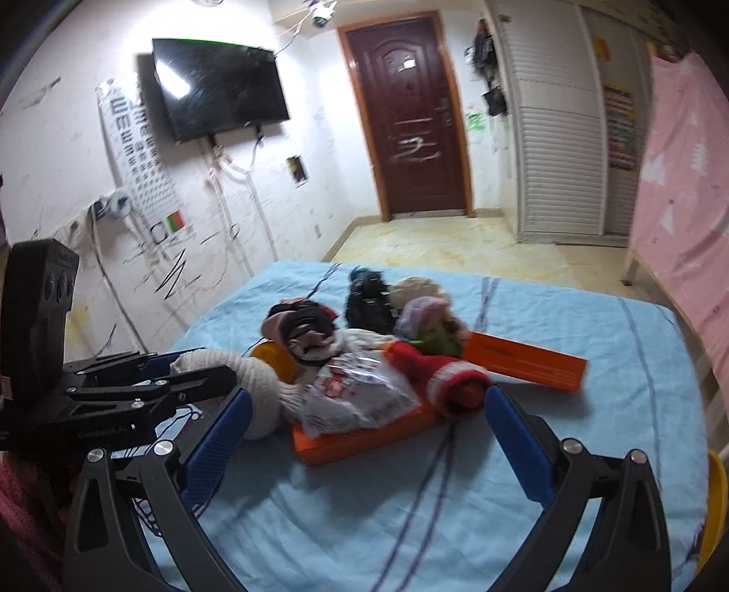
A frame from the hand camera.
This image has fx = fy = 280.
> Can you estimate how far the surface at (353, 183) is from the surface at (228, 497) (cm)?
271cm.
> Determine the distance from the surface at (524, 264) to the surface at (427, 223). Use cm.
107cm.
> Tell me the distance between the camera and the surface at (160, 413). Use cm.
10cm.
